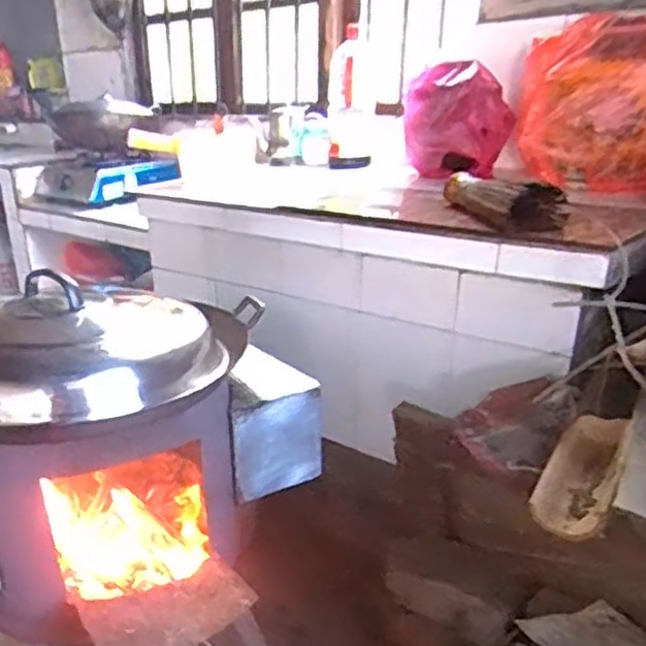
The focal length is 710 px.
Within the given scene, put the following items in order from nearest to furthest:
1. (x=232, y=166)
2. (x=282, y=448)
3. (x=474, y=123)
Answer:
(x=282, y=448) < (x=474, y=123) < (x=232, y=166)

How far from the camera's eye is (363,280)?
1387 millimetres

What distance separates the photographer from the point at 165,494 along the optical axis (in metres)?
0.983

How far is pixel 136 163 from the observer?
88.75 inches

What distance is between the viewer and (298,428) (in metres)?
0.913

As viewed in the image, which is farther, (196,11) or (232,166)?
(196,11)

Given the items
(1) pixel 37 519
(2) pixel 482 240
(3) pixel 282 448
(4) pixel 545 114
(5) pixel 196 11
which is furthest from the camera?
(5) pixel 196 11

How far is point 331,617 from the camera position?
1.339 metres

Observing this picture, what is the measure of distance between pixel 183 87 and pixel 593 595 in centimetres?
199.2

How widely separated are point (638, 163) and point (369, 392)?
2.003 ft

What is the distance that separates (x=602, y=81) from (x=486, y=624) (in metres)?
0.940

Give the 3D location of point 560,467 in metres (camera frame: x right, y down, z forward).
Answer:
(0.312, 0.200, 0.983)

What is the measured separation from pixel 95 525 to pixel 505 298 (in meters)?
0.721

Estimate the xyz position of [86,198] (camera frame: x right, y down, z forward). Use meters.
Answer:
(-0.732, -0.372, 2.194)

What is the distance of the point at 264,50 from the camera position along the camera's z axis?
2233 mm

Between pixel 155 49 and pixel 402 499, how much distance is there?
1.800m

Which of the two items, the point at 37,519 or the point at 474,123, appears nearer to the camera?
the point at 37,519

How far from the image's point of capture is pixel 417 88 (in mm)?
1624

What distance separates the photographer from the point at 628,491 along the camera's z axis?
2.717 ft

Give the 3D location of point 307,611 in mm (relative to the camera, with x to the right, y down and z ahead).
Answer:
(-30, 582, 1365)

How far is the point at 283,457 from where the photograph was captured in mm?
917

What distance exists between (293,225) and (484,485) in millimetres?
615

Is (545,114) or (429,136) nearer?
(545,114)
